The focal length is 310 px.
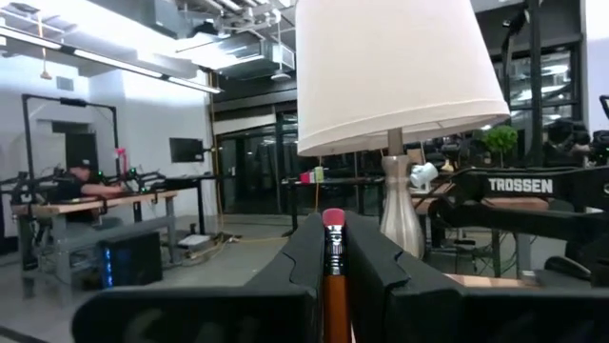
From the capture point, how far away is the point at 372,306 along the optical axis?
65 millimetres

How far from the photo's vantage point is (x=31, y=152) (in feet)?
10.852

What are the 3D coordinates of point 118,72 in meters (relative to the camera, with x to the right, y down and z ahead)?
(-2.349, -1.269, 3.815)

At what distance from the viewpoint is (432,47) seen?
305 mm

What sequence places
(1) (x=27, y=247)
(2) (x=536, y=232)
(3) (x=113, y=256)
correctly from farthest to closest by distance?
1. (1) (x=27, y=247)
2. (3) (x=113, y=256)
3. (2) (x=536, y=232)

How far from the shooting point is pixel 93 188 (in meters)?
2.960

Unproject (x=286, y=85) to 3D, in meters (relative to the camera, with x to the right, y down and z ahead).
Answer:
(-0.328, -1.498, 5.177)

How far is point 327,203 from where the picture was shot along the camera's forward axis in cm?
462.3

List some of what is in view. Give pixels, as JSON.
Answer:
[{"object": "pencil", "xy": [333, 277]}]

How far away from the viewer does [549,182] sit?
44.3cm

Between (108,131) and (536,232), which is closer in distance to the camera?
(536,232)

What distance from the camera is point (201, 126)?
4.787 metres

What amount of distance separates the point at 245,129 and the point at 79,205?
3063 millimetres

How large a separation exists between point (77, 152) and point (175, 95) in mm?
1540

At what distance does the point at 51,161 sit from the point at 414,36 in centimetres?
426.7

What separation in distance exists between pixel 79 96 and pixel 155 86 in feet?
2.917

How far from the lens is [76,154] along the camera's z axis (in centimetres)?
335.3

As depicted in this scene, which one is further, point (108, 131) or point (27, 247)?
point (108, 131)
